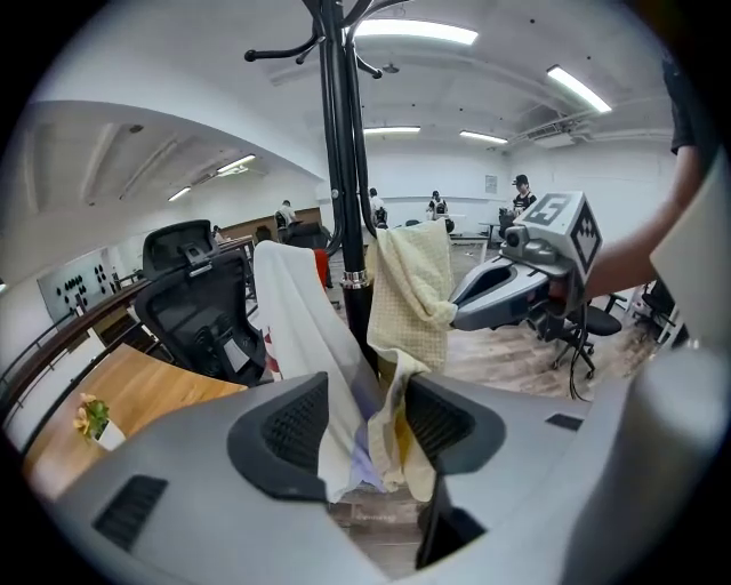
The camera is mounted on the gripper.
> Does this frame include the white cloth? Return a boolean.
True
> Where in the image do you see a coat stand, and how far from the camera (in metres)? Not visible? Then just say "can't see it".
column 340, row 171, 0.19 m
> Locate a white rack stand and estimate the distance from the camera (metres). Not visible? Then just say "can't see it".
can't see it
